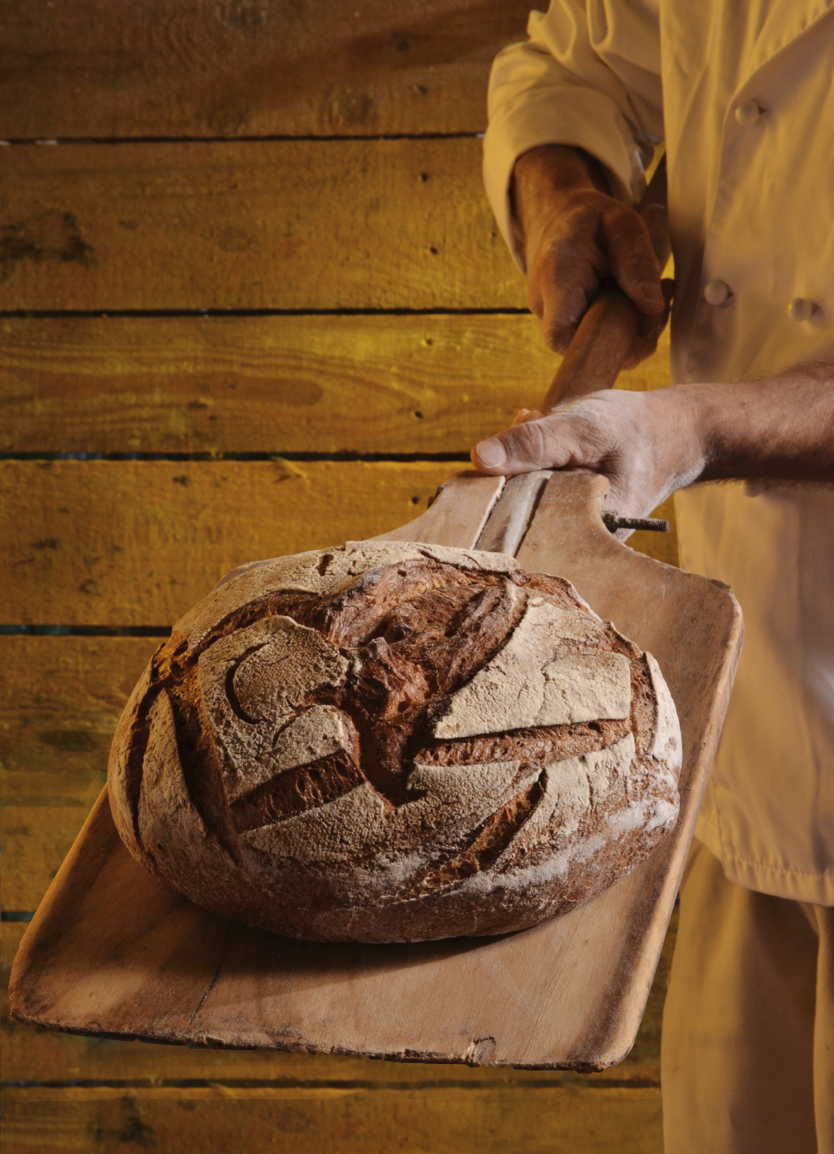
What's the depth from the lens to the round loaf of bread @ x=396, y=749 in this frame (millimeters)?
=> about 643 millimeters
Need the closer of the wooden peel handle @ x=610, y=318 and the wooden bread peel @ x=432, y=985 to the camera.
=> the wooden bread peel
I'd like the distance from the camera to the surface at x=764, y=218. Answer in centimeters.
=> about 88.1 centimeters
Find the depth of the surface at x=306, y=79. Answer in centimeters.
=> about 114.3 centimeters
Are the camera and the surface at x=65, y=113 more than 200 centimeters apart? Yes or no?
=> no
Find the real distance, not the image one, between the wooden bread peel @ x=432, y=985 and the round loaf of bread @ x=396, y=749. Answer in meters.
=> about 0.121 meters
